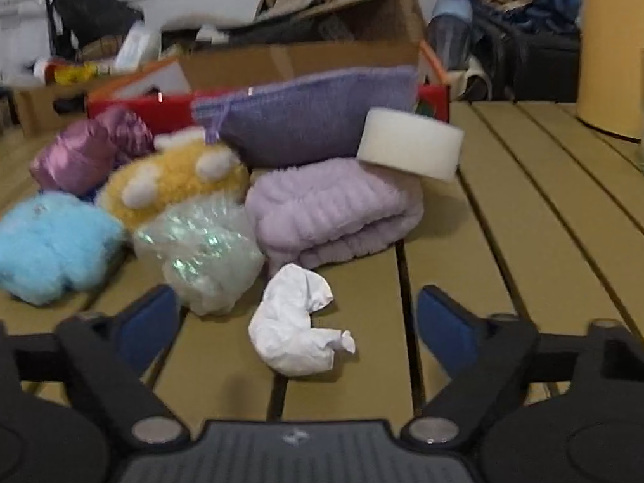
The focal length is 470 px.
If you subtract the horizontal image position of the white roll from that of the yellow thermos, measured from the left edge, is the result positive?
Yes
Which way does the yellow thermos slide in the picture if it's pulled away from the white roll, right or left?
Right
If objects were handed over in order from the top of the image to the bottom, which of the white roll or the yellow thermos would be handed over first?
The yellow thermos
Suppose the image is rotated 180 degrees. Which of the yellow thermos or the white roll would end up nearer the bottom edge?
The yellow thermos
